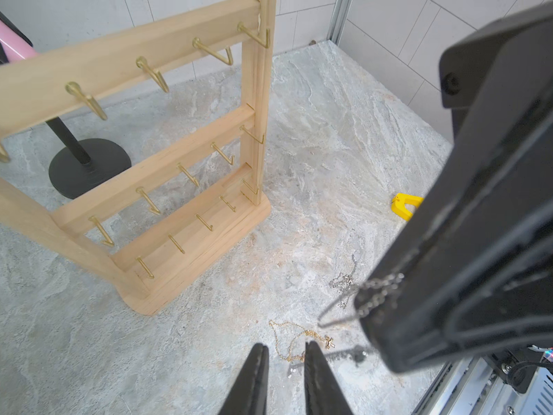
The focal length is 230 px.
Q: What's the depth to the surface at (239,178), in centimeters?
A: 32.8 cm.
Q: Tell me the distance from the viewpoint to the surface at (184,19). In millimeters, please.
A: 157 mm.
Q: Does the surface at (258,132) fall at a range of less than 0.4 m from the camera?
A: Yep.
